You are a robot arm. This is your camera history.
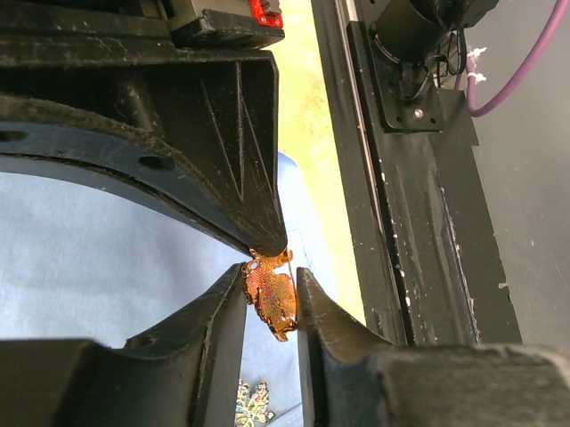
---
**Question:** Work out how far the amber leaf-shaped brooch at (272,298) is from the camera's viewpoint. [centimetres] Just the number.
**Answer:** 13.8

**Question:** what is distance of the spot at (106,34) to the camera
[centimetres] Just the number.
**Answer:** 6.9

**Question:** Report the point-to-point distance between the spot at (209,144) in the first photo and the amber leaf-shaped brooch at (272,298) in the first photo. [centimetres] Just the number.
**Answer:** 6.4

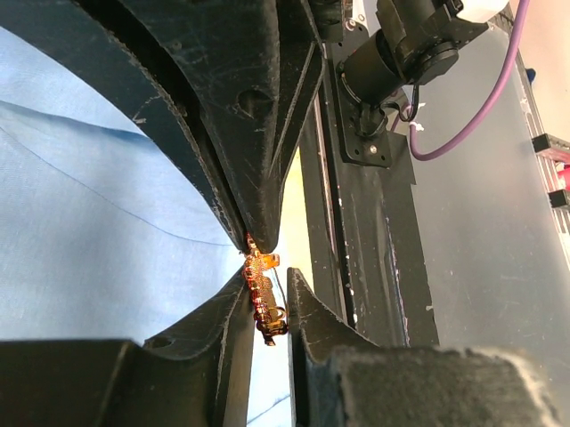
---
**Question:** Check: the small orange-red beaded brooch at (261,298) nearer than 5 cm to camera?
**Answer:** No

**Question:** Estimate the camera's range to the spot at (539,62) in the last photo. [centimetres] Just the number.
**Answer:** 145.2

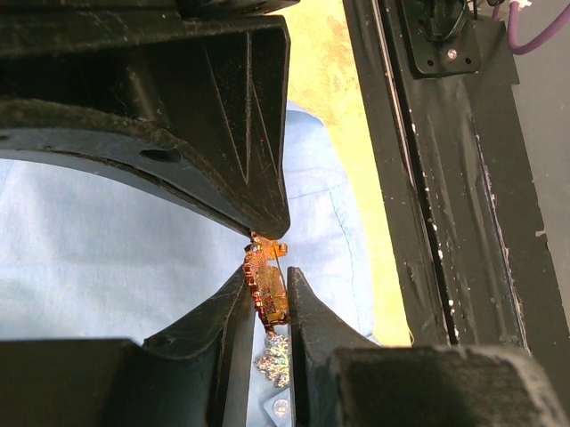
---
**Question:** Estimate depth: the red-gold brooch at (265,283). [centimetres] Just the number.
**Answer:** 12.5

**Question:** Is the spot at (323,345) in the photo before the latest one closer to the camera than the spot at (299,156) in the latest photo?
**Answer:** Yes

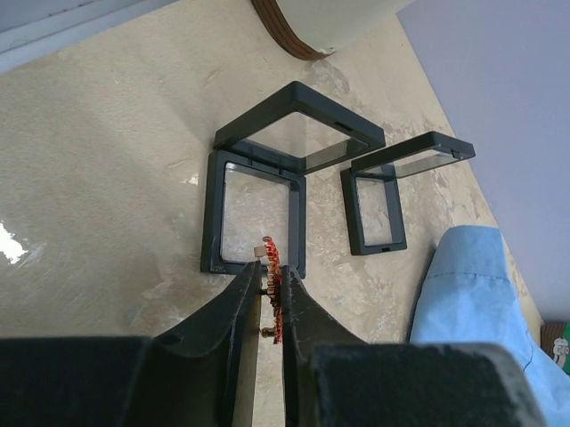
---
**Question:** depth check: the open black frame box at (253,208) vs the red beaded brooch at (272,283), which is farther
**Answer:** open black frame box

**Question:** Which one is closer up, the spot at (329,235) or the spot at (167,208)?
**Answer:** spot at (167,208)

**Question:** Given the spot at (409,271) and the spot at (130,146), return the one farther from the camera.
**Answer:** spot at (409,271)

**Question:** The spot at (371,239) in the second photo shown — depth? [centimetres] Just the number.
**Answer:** 36.2

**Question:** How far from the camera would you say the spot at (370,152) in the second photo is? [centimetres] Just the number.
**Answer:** 38.7

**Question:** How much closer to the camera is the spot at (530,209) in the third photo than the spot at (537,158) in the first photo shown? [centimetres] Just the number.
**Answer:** 6.5

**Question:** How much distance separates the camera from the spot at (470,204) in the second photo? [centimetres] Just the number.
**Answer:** 47.8

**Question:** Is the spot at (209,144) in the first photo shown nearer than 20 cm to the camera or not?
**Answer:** Yes

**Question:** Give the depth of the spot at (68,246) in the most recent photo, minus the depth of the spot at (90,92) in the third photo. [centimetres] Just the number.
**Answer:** 7.6

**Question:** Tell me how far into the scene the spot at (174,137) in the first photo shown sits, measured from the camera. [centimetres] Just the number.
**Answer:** 10.2

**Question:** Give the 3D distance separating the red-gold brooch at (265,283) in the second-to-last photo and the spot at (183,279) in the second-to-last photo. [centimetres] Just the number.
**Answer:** 14.3

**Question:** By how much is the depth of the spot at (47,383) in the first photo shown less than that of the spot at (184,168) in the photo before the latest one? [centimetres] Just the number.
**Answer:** 5.5

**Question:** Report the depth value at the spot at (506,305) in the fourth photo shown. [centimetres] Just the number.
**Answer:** 29.4

